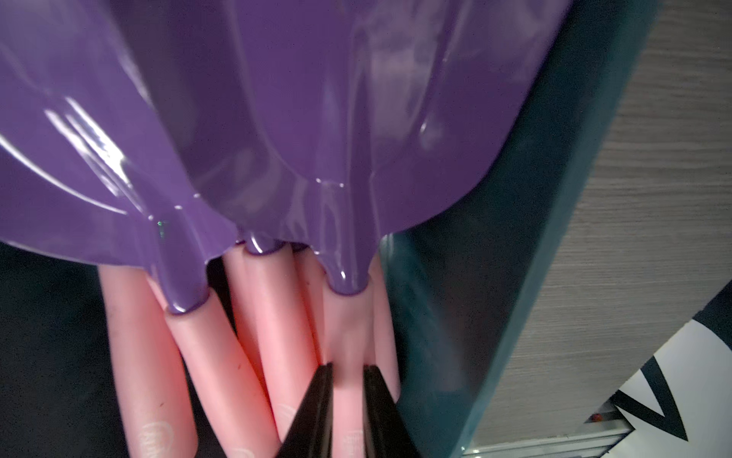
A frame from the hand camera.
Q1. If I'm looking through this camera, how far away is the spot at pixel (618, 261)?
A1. 15.8cm

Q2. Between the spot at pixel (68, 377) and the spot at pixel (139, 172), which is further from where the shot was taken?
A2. the spot at pixel (68, 377)

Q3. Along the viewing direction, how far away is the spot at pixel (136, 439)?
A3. 9.7cm

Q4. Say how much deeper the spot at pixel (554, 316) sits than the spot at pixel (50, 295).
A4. 8.1cm

